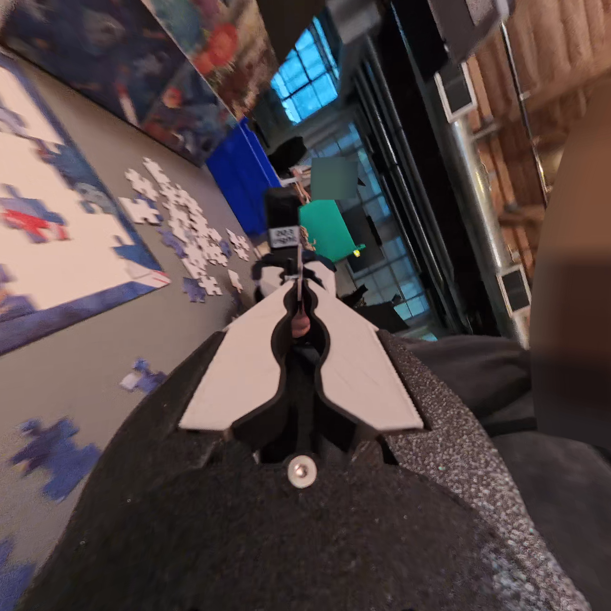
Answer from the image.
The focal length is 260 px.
> Find the distance between point (184,308) and the camera. Answer in a sentence.
The camera is 10.9 in from point (184,308).
> Which is at less depth: point (436,136) or point (531,505)? Tell me briefly.
Should be point (531,505).
> Find the distance between point (560,109) and point (531,505). Tell me briefly.
Around 156.2 in.
